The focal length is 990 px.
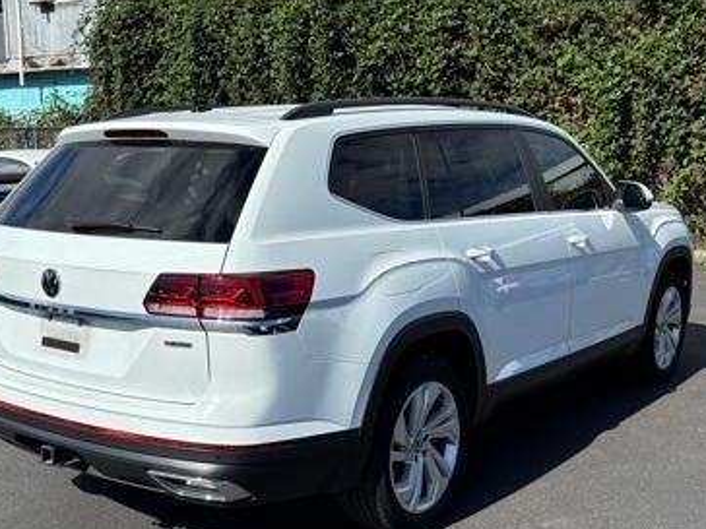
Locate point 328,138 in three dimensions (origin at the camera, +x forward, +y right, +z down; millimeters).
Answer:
(3860, -95, -485)

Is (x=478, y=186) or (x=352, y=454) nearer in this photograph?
(x=352, y=454)

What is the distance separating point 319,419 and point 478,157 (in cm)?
176

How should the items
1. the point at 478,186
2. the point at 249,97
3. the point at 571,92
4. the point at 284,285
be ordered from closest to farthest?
the point at 284,285
the point at 478,186
the point at 571,92
the point at 249,97

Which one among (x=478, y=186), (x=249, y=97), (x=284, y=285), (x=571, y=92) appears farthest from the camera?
(x=249, y=97)

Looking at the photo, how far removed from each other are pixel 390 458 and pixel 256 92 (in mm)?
11694

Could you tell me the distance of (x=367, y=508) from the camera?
12.6ft

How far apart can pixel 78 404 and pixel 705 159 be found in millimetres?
9274

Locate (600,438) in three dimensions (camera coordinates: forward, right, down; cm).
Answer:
(542, 136, 96)

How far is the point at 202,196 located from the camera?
3594 millimetres

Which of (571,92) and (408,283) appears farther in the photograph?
(571,92)

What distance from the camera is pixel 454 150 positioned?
4.58 m

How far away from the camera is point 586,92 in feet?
39.4

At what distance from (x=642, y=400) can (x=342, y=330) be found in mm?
3248

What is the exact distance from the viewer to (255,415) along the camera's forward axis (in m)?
3.36

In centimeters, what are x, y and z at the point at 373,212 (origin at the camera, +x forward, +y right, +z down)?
(392, 8, -20)

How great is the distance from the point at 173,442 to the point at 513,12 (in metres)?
10.1

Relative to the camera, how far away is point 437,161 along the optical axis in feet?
14.6

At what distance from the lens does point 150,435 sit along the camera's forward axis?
11.3 feet

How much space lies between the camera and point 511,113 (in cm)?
519

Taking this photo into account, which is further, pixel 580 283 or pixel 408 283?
pixel 580 283

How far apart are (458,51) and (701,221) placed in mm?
3671

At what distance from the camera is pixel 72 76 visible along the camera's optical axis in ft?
77.5
